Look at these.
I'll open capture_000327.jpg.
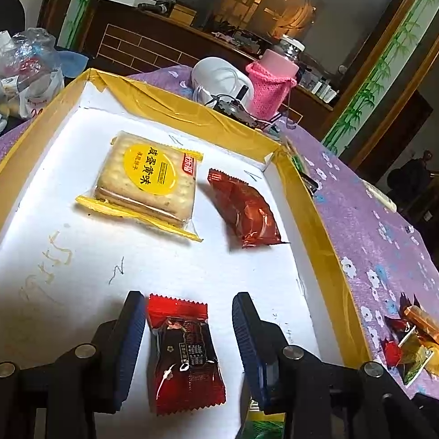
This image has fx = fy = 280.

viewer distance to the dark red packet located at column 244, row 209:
20.5 cm
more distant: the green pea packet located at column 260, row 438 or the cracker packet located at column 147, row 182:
the cracker packet
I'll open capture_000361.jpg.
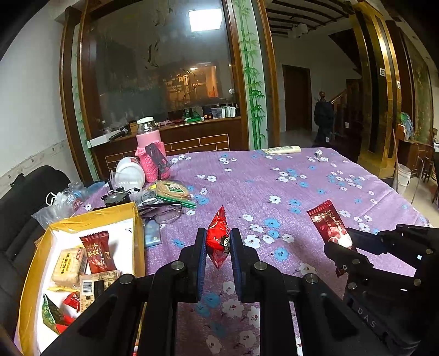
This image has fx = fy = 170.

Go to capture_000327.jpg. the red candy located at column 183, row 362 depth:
12.0 cm
